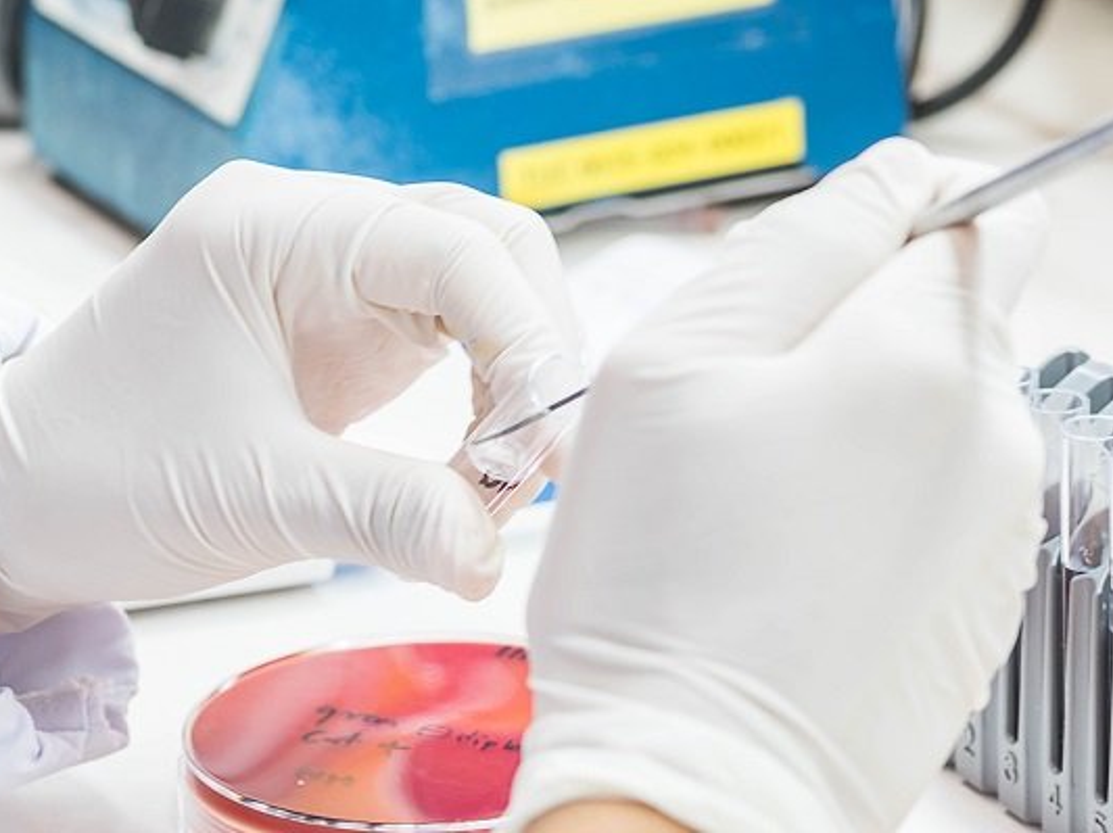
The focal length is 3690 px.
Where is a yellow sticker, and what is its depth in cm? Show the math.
Location: (654, 155)
Opposite edges: (500, 182), (802, 128)
Apparent size = √((802 - 500)² + (182 - 128)²) = 307 px
True size ≈ 8.0 cm
Distance from the camera = focal length × true size / apparent size = 3690 × 8.0 / 307 = 96.2 cm
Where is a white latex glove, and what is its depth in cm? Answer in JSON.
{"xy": [259, 395], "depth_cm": 66.2}
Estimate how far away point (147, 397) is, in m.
0.666
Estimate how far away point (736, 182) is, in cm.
98.2
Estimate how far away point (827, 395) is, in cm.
59.7
